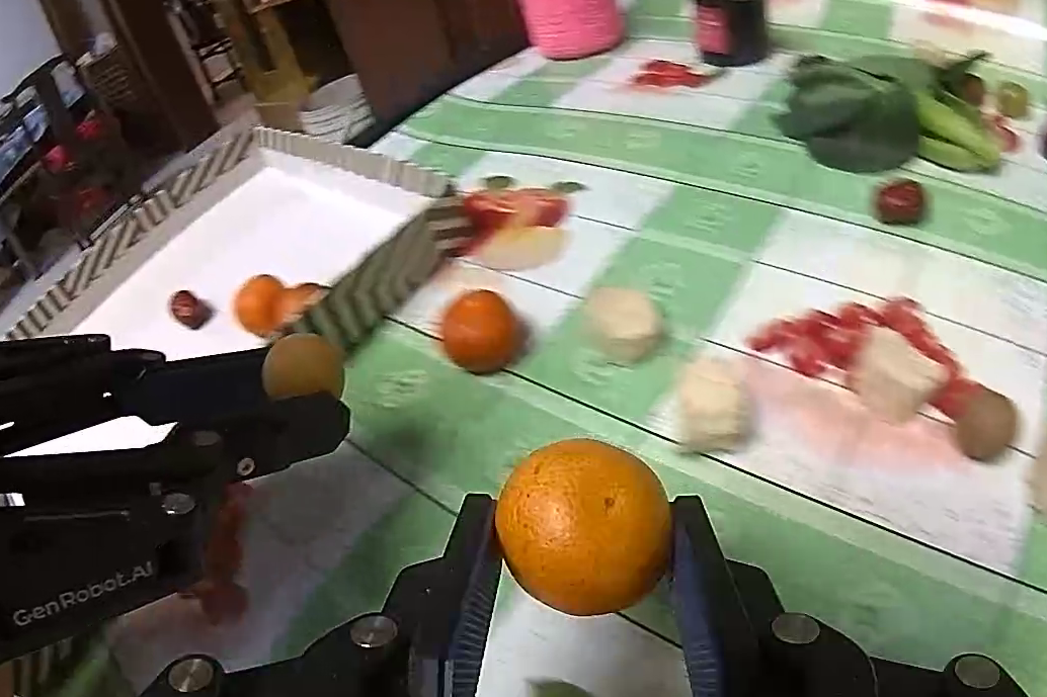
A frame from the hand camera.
If a photographer sorted just the brown fruit seen at (302, 367) and the large orange seen at (585, 527) into near and far layers, would the brown fruit seen at (302, 367) go in the background or the foreground?
Answer: The background.
To touch the brown fruit seen at (302, 367) and then the large orange seen at (585, 527), should the gripper travel to the left or right?
Answer: Right.
If a waterline drawn on the image rose steadily from its bottom edge, which of the brown fruit seen at (302, 367) or the large orange seen at (585, 527) would it reach first?
Answer: The large orange.
Seen from the camera, does reaching the large orange seen at (585, 527) from its right put the hand between the brown fruit seen at (302, 367) and the large orange seen at (585, 527)?
Answer: No.
Turn the image upside down: which of the brown fruit seen at (302, 367) or the large orange seen at (585, 527) would now appear lower?
Answer: The brown fruit.
